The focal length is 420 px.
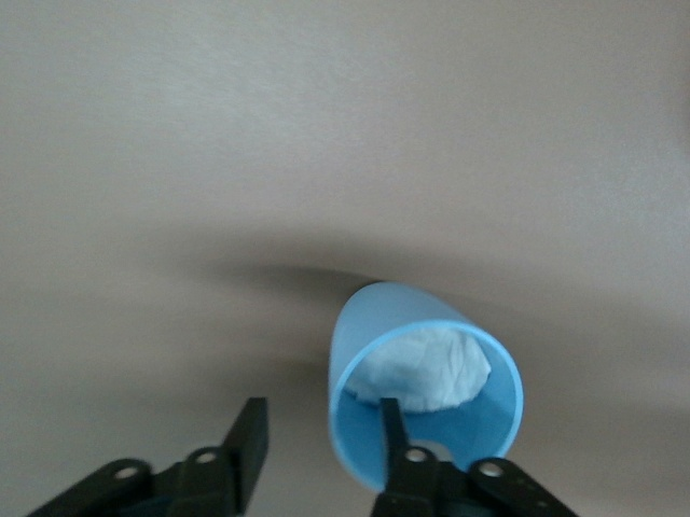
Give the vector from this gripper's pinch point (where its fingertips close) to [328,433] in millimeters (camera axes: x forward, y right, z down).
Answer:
(115, -3, 52)

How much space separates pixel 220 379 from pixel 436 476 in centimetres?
18.7

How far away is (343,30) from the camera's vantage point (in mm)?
228

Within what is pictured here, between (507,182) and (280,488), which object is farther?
(280,488)

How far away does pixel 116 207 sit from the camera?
0.766ft

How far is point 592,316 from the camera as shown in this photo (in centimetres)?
28.3

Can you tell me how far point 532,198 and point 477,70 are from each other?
0.084 m

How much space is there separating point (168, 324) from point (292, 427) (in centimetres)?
10.4

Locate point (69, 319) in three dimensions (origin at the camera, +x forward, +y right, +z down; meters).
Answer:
(0.243, -0.164, 0.033)

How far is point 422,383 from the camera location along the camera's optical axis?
0.707 ft

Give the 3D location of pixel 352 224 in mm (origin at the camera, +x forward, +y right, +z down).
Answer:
(251, 2, -23)

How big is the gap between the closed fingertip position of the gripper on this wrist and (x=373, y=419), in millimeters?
58

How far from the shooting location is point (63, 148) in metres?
0.224

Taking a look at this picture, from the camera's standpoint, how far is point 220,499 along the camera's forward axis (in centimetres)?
9.2

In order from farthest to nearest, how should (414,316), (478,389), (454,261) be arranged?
(454,261), (478,389), (414,316)

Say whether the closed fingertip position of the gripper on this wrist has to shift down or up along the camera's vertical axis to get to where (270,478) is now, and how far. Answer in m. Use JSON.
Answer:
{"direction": "down", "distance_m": 0.084}

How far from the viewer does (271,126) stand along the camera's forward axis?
0.234 metres

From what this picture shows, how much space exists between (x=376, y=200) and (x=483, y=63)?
100 millimetres

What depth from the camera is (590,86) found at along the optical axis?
25.0cm

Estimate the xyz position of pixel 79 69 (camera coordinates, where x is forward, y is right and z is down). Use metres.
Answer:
(0.217, -0.141, -0.102)

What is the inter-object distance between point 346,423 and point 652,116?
0.856ft

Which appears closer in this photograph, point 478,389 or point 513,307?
point 478,389

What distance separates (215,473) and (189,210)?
0.542 feet

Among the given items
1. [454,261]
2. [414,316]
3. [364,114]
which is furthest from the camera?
[454,261]

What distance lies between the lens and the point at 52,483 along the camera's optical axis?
26.3 cm

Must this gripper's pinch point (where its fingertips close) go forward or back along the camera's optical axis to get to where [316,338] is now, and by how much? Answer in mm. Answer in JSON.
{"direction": "forward", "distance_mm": 100}
